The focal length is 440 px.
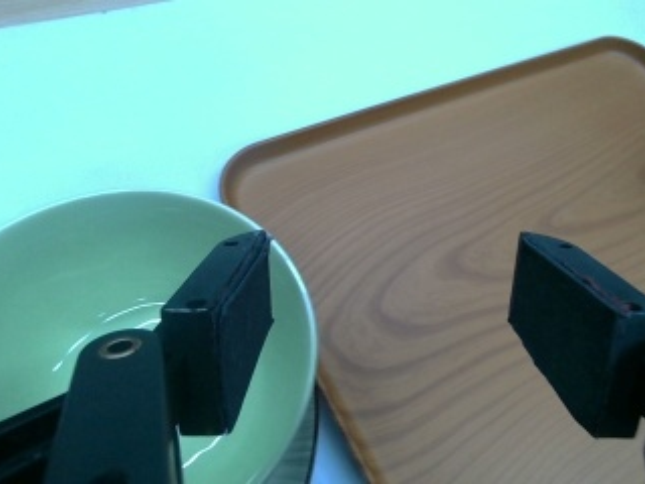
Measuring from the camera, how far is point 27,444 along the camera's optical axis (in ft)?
0.213

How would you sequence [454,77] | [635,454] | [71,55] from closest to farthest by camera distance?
1. [635,454]
2. [71,55]
3. [454,77]

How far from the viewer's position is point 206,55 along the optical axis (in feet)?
1.025

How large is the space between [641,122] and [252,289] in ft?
1.188

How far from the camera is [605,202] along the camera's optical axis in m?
0.274

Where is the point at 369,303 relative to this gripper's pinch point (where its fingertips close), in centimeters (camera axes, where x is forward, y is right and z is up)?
(11.2, 0.7, -2.4)

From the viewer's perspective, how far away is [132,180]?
9.92 inches

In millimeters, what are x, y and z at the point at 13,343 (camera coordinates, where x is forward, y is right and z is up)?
(166, -113, -37)

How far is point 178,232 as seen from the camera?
7.01 inches

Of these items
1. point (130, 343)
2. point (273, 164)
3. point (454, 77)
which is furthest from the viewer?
point (454, 77)

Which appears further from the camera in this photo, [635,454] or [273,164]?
[273,164]

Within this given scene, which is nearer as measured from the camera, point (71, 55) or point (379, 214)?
point (379, 214)

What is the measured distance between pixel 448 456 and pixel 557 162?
0.684 ft

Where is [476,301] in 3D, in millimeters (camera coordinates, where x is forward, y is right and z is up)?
(230, 83, -32)

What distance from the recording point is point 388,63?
32.9 cm

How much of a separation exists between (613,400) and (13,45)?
1.218 feet

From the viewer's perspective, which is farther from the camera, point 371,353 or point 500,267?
point 500,267

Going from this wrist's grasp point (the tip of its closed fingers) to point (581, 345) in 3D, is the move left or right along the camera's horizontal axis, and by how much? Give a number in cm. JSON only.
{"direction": "right", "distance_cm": 2.9}

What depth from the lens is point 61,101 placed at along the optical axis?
0.908 feet

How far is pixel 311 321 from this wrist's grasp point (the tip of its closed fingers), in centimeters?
4.3

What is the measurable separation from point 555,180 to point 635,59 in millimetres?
176

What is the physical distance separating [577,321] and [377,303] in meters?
0.150

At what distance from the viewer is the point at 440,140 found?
290mm

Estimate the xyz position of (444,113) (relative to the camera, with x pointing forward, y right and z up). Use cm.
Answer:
(30.3, 8.6, 9.0)

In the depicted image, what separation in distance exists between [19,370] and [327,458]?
4.89 inches

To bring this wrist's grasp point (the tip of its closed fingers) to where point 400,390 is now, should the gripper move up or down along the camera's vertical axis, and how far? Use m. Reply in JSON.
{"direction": "down", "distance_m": 0.062}

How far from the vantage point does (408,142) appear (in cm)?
28.6
